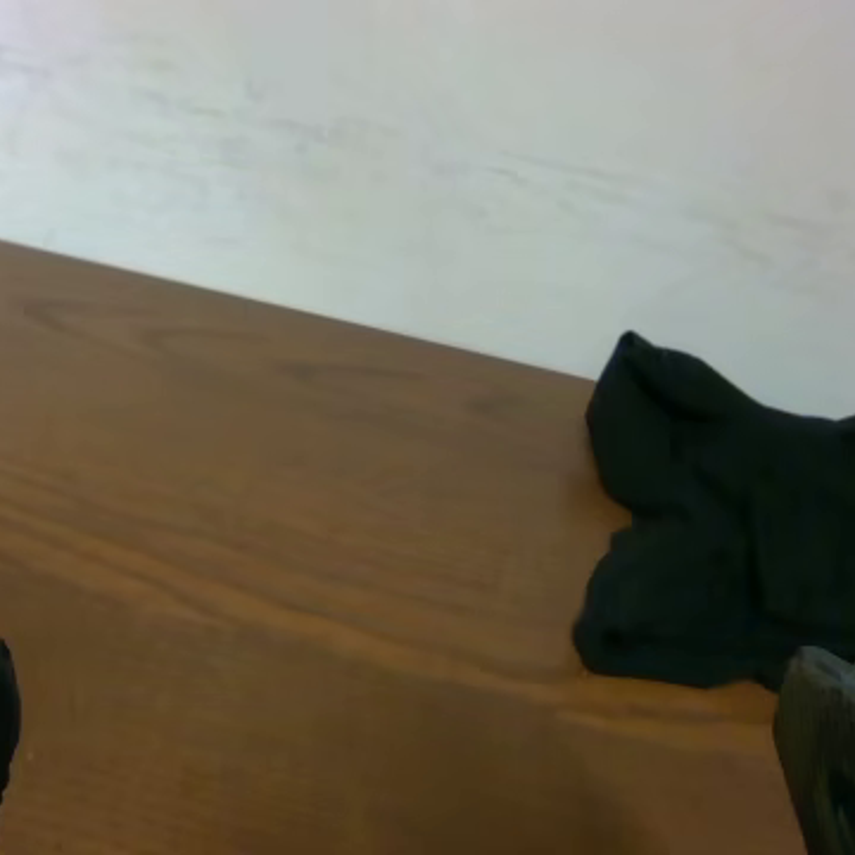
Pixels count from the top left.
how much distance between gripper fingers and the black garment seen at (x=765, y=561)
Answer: 347 mm
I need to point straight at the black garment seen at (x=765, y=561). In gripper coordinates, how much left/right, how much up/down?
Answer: right: 184 mm, down: 152 mm
